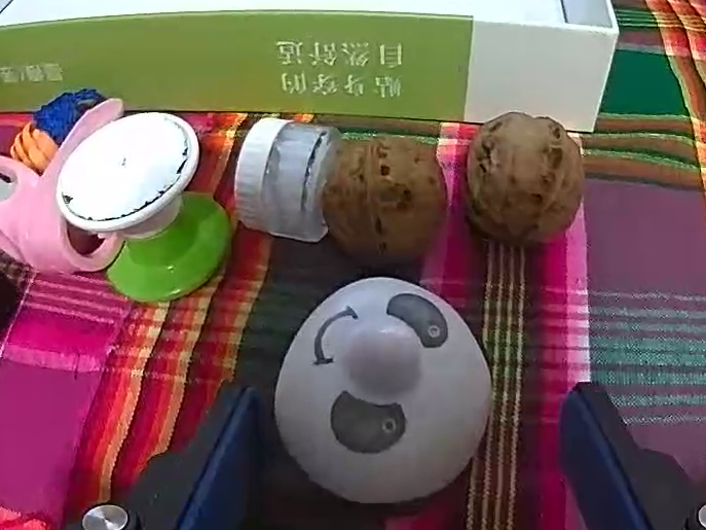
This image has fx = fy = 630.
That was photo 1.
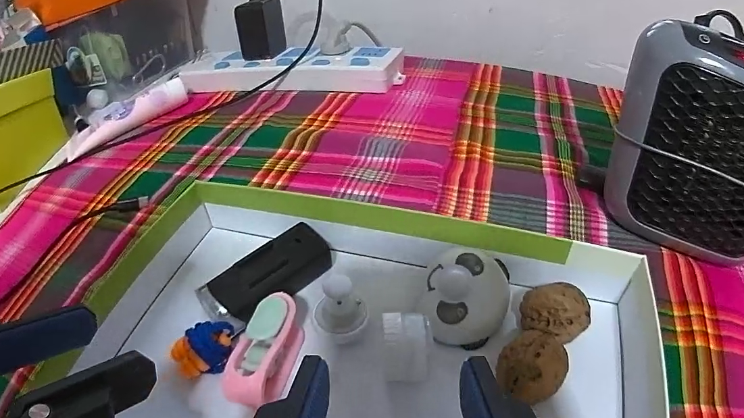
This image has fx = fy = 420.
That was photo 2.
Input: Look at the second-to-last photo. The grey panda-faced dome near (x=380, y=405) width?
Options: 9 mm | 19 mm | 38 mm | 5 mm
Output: 38 mm
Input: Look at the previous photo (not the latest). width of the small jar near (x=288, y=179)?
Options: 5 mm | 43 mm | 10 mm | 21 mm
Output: 21 mm
